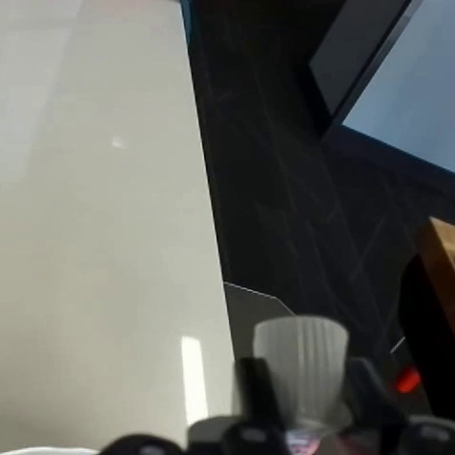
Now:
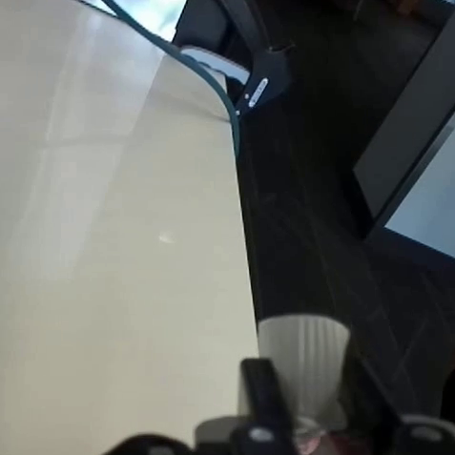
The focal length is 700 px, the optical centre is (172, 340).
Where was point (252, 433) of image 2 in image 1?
on the gripper
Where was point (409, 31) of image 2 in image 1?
out of view
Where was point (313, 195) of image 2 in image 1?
[269, 93]
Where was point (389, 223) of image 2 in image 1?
[346, 121]
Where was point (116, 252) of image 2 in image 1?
[66, 144]
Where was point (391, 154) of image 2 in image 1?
[348, 47]
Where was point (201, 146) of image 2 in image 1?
[151, 32]
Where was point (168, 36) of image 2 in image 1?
out of view
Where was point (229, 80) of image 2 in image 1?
out of view
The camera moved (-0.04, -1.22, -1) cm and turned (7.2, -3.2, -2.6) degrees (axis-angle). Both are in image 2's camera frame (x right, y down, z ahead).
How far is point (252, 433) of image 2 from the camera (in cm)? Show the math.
Match in image 1: it moves with the camera, so can't triangulate
Depth ≈ 12.7 cm
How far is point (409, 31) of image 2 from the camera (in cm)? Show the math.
Match in image 1: out of view, so can't triangulate
Depth ≈ 542.2 cm
